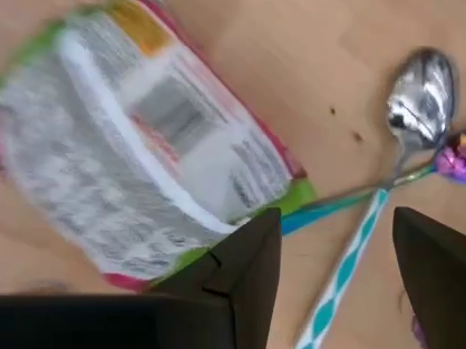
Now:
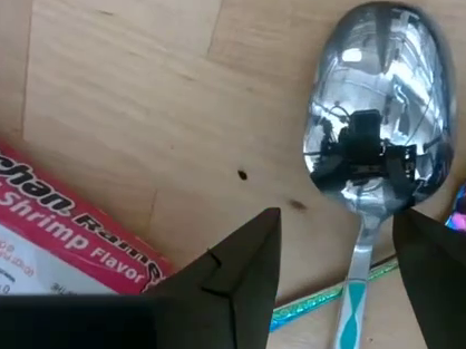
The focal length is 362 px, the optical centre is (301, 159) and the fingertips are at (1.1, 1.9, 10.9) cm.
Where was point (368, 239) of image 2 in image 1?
[401, 163]
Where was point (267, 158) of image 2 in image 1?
[350, 106]
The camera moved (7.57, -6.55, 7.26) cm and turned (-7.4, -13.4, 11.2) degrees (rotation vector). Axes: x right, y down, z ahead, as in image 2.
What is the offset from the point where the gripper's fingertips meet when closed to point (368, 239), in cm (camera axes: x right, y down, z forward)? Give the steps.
Match in image 1: (401, 163)
Lens distortion: small
Without the rotation = (401, 163) rotated by (7.4, 13.4, -11.2) degrees = (495, 83)
Shift in y = 83 - 239 = -156 px
Pixels from centre = 83 - 159 = -76 px
Depth = (focal length * move down - pixels from centre * move ahead) / shift = (362 * (-6.55) - (-76) * 7.26) / (-156) = (-2371.1 - (-551.76)) / (-156) = -1819.34 / (-156) = 11.7 cm
Right of the camera = (x - centre x) * depth / focal length = (368 - 301) * 11.7 / 362 = 2.2 cm
Down from the camera = (y - centre y) * depth / focal length = (239 - 159) * 11.7 / 362 = 2.6 cm
Offset = (right, down, depth) - fingertips = (2.2, 2.6, 11.7) - (1.1, 1.9, 10.9) = (1.1, 0.7, 0.8) cm
Would closing now pinch that exact spot? yes
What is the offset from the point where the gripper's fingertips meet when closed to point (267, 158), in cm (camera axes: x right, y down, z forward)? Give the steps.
Match in image 1: (350, 106)
Lens distortion: small
Without the rotation = (350, 106) rotated by (7.4, 13.4, -11.2) degrees = (426, 34)
Shift in x = 426 - 267 = 159 px
Pixels from centre = 426 - 301 = 125 px
Depth = (focal length * move right - pixels from centre * move ahead) / shift = (362 * 7.57 - 125 * 7.26) / 159 = (2740.34 - 907.5) / 159 = 1832.84 / 159 = 11.5 cm
Right of the camera = (x - centre x) * depth / focal length = (267 - 301) * 11.5 / 362 = -1.1 cm
Down from the camera = (y - centre y) * depth / focal length = (158 - 159) * 11.5 / 362 = 0.0 cm
Offset = (right, down, depth) - fingertips = (-1.1, 0.0, 11.5) - (1.1, 1.9, 10.9) = (-2.2, -1.9, 0.6) cm
Would closing now pinch that exact spot? maybe
